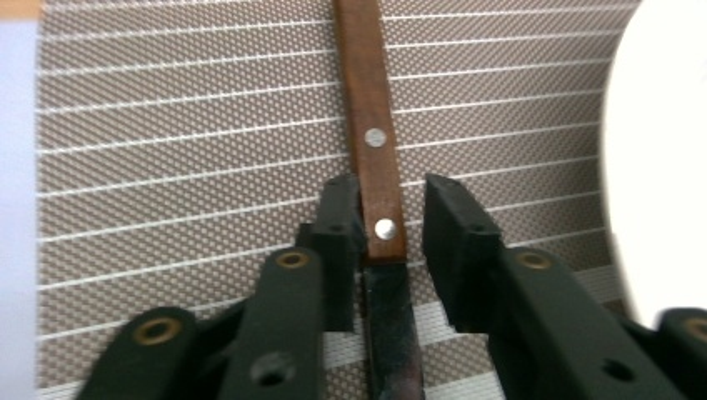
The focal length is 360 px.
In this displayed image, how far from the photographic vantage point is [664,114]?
0.11m

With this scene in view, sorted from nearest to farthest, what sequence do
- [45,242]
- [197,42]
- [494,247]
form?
[494,247] < [45,242] < [197,42]

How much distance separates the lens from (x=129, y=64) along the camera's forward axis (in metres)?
0.12

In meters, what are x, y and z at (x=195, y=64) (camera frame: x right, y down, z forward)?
(-0.053, -0.046, 0.121)

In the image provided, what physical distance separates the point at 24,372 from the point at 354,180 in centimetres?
9.8

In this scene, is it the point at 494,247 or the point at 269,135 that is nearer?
the point at 494,247

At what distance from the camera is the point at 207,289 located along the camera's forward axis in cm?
10.3

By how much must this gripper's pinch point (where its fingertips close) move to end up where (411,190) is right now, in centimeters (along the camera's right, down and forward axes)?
(0.9, -0.5, 0.7)

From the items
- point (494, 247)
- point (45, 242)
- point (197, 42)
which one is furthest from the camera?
point (197, 42)

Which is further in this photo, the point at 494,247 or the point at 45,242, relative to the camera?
the point at 45,242

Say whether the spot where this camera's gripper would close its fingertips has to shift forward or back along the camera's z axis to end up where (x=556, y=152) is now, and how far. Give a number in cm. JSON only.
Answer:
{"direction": "forward", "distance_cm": 1.8}

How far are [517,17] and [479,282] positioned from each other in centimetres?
12.2

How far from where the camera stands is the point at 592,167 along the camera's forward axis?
130mm

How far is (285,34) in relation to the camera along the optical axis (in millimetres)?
129

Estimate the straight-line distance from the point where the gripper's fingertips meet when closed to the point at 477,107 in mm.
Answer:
54

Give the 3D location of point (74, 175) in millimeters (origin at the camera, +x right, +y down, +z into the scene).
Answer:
(-83, -7, 107)

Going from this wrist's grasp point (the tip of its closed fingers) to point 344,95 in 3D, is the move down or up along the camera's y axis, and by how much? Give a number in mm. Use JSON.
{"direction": "up", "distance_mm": 35}

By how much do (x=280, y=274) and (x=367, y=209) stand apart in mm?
38

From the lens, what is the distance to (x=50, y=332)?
9.5 centimetres

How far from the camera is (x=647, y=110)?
103mm

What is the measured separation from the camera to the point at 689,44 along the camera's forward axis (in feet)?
0.36

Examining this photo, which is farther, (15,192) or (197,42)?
(197,42)

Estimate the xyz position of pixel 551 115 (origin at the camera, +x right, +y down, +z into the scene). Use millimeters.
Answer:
(74, -32, 134)

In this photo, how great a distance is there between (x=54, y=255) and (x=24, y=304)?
1.4 cm

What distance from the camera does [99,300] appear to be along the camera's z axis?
3.88 inches

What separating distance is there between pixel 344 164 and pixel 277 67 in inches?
1.67

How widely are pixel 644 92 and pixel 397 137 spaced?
0.236ft
